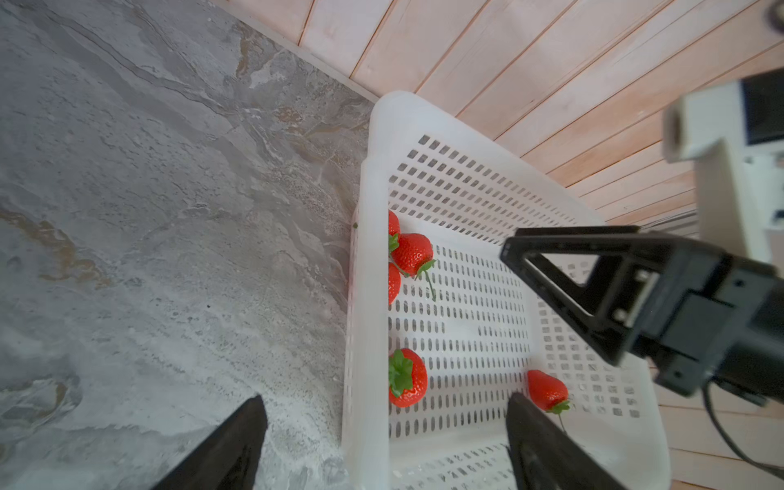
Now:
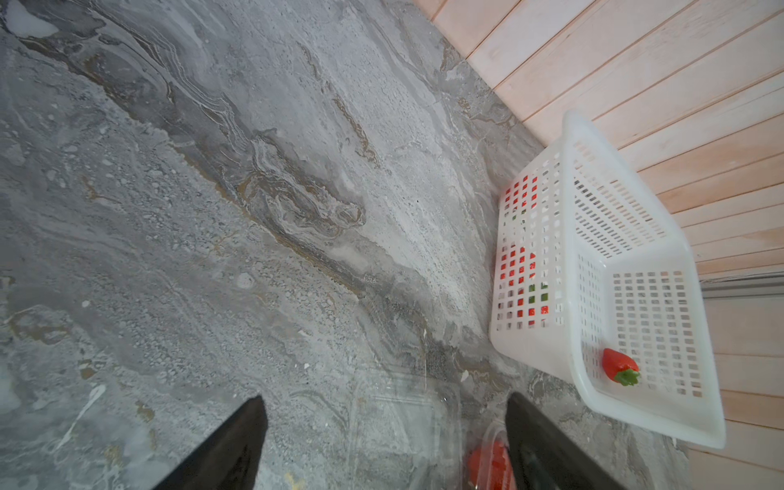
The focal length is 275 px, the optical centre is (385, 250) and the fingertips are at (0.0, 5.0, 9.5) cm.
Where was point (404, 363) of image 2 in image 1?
out of view
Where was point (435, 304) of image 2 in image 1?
[265, 458]
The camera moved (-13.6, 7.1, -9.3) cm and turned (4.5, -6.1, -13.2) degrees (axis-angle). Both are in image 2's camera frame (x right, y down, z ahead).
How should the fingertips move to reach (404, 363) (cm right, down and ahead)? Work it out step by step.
Match in image 1: out of view, so can't triangulate
Depth ≈ 23.7 cm
Right of the camera ≈ 1.6 cm
Down from the camera ≈ 9.1 cm
From the fingertips = (right, down, depth) - fingertips = (1.6, 9.1, 23.7) - (0.0, 5.0, 9.5) = (1.6, 4.1, 14.2) cm
Is that point where the fingertips would close? no
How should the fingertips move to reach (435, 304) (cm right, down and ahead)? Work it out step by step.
Match in image 1: (265, 458)
Lens distortion: small
Without the rotation = (265, 458) rotated by (-4.5, 6.1, 13.2) degrees = (246, 451)
Shift in x = 246 - 435 = -189 px
Pixels from centre = 246 - 385 = -139 px
Depth = (focal length · move right - pixels from centre · move ahead) / shift = (275 · (-13.6) - (-139) · (-9.3)) / (-189) = (-3740 - 1292.7) / (-189) = -5032.7 / (-189) = 26.6 cm
Right of the camera ≈ 4.9 cm
Down from the camera ≈ 4.9 cm
From the fingertips = (right, down, depth) - fingertips = (4.9, 4.9, 26.6) - (0.0, 5.0, 9.5) = (4.9, -0.1, 17.1) cm
Is that point where the fingertips would close? no
